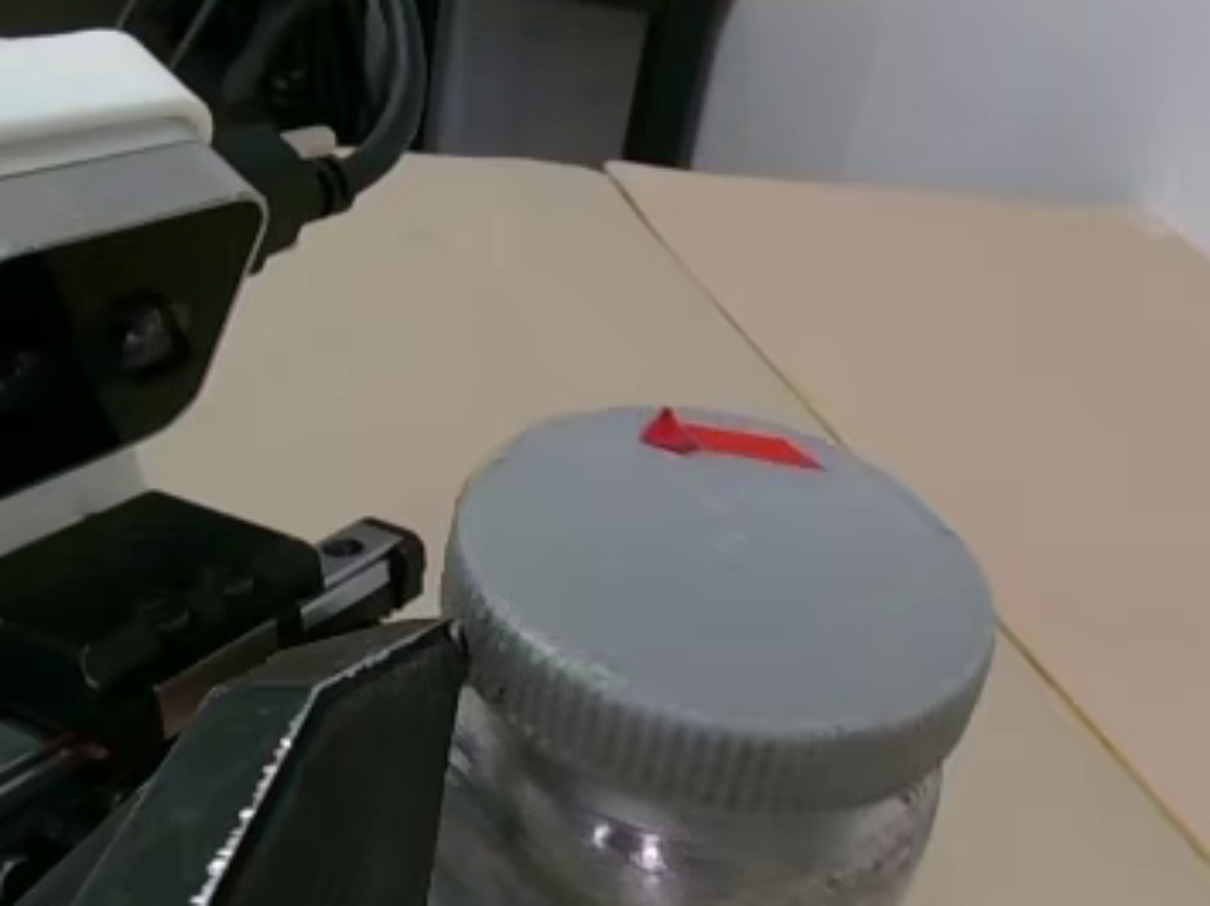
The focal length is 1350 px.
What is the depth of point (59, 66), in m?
0.14
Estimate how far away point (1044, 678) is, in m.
0.43
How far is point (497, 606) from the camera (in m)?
0.11
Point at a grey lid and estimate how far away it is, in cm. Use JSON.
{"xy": [719, 627], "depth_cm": 11.4}
